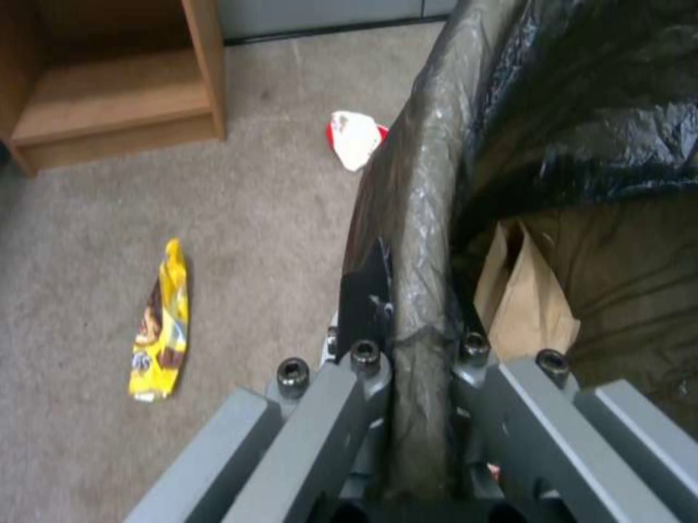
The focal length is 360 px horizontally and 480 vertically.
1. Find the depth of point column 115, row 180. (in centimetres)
roughly 72.1 centimetres
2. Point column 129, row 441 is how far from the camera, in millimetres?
roughly 481 millimetres
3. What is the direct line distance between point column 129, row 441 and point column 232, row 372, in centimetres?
roughly 14.7 centimetres
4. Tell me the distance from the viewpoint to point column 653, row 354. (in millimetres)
roughly 255 millimetres
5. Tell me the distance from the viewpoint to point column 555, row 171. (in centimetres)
roughly 23.2 centimetres
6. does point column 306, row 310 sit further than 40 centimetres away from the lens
yes
